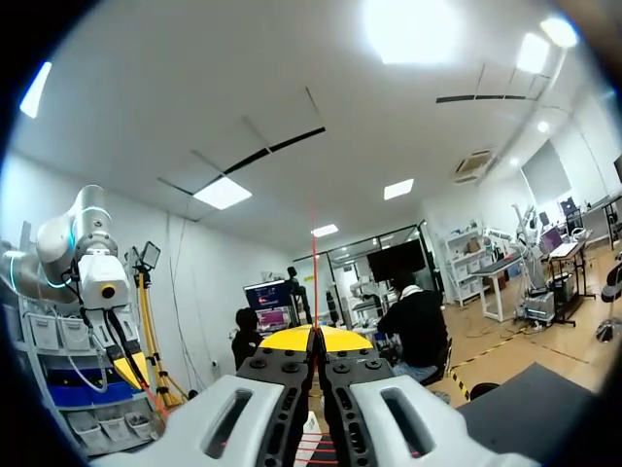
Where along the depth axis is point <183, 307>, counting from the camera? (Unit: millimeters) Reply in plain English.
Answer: The distance from the camera to point <183, 307> is 2183 millimeters.
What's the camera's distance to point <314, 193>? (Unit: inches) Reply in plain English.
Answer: From the lens, point <314, 193> is about 121.7 inches away.
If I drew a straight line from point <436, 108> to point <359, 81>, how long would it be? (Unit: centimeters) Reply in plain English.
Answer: In the real scene, point <436, 108> and point <359, 81> are separated by 102.7 centimeters, point to point.
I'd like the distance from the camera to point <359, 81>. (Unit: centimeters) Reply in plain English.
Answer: Along the camera's viewing axis, point <359, 81> is 128.4 centimeters out.
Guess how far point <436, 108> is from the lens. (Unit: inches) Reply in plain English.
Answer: Point <436, 108> lies at roughly 63.5 inches from the camera.
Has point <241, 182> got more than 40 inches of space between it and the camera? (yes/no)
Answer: Yes
